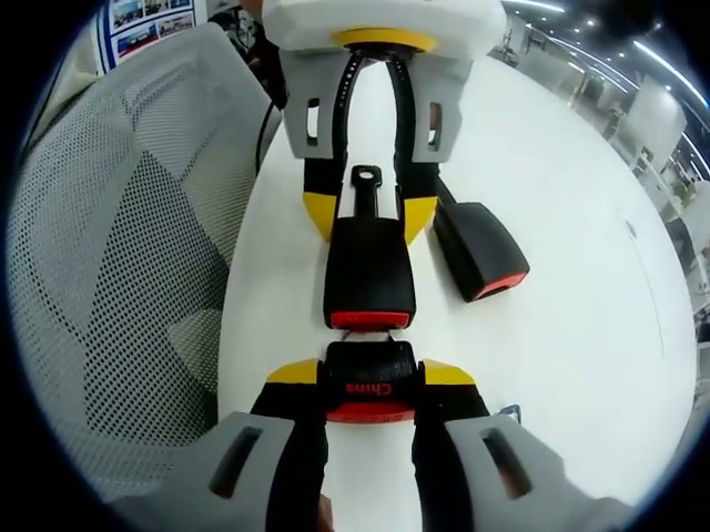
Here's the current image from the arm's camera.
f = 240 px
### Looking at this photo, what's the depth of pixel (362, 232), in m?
0.152 m

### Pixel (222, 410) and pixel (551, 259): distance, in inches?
12.2 in

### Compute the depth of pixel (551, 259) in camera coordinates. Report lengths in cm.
18.2 cm

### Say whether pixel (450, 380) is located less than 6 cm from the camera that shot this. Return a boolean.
false

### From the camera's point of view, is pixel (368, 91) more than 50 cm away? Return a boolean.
false

